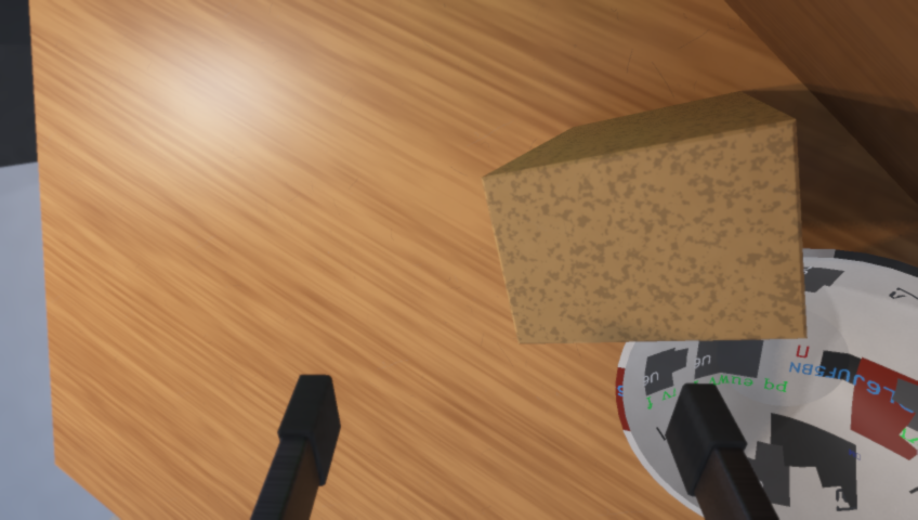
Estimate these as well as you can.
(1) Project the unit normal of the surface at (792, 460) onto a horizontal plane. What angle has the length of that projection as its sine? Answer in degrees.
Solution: 45 deg
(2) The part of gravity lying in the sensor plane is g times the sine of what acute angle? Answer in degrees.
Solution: 31 deg
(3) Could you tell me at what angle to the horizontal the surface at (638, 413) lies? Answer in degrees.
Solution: 56 deg
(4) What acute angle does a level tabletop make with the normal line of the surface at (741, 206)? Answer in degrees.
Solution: 90 deg
